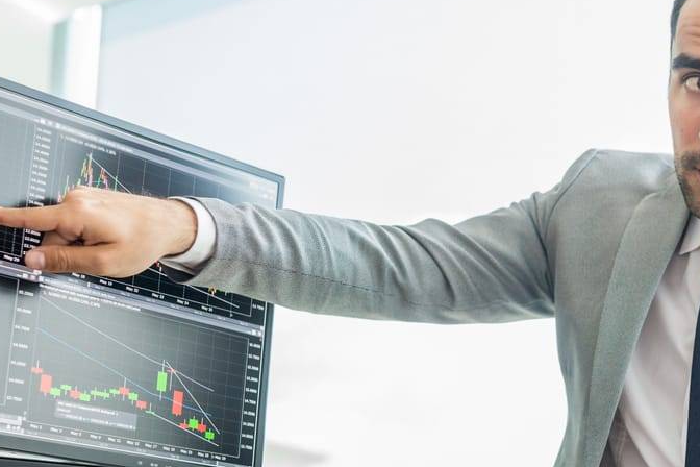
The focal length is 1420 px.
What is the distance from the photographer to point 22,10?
11.8 ft

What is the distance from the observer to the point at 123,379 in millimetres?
1689

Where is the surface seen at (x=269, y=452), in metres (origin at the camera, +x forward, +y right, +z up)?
(2.98, -0.17, -0.46)

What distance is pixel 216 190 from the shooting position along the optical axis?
1.83 metres

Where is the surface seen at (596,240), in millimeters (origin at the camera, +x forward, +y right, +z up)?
(1878, 328, -8)

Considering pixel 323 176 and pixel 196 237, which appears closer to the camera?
pixel 196 237

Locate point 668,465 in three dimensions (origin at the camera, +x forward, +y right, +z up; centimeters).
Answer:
(171, 39, -28)

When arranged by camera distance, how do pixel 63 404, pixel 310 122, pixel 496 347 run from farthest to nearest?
pixel 310 122, pixel 496 347, pixel 63 404

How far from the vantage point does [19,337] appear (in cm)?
160

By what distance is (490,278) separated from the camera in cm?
191

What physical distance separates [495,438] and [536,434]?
0.10 m

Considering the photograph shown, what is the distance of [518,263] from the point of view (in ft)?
6.33

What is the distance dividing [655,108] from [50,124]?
4.40 ft

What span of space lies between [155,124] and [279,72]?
39cm

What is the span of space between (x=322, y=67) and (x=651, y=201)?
1.49 meters

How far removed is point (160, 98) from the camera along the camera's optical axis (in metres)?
3.54

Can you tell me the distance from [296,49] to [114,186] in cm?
165

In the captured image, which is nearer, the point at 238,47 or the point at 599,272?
the point at 599,272

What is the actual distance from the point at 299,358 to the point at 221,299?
120 cm

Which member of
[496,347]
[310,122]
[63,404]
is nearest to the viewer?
[63,404]

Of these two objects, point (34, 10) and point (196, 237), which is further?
point (34, 10)

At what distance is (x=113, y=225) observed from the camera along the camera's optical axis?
162 centimetres

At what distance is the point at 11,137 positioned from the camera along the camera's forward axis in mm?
1629
